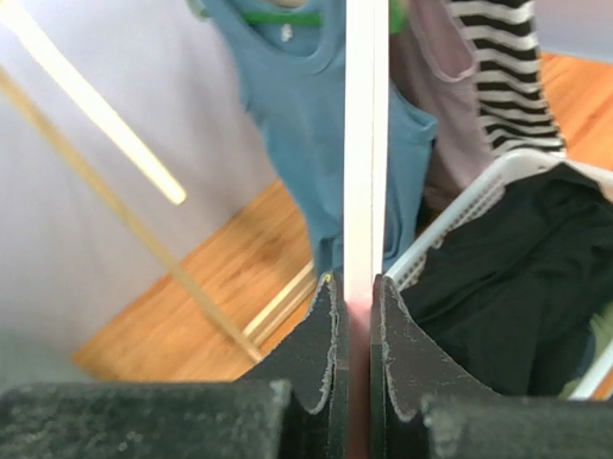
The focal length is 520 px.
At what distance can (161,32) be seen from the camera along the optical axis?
2.653ft

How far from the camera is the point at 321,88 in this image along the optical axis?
22.65 inches

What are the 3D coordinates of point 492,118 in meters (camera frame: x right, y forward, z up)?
(0.306, 0.814, 0.183)

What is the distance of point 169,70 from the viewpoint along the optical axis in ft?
2.750

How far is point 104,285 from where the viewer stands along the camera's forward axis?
0.923 meters

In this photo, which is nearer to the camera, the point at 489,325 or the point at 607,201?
the point at 489,325

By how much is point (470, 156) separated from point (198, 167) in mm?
490

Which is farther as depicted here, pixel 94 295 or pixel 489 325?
pixel 94 295

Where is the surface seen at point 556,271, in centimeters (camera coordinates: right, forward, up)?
(25.2, 49.3, -4.3)

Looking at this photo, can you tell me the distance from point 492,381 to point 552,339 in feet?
0.238

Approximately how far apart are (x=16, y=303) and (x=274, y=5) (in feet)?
1.996

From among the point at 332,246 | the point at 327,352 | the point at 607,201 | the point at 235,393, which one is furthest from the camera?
the point at 332,246

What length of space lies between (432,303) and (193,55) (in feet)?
1.892

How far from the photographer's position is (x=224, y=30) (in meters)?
0.662

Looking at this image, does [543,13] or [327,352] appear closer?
[327,352]

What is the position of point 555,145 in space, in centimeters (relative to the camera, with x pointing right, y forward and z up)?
(40.2, 78.7, 13.6)

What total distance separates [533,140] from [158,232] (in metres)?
0.661

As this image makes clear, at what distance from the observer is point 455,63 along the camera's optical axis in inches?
21.27

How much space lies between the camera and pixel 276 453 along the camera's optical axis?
0.033m

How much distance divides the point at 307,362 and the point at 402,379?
0.016 m

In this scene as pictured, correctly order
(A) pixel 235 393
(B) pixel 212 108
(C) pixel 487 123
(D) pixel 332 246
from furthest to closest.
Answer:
(B) pixel 212 108 → (C) pixel 487 123 → (D) pixel 332 246 → (A) pixel 235 393

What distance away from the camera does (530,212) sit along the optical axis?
573 millimetres

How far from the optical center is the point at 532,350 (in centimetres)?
46.8
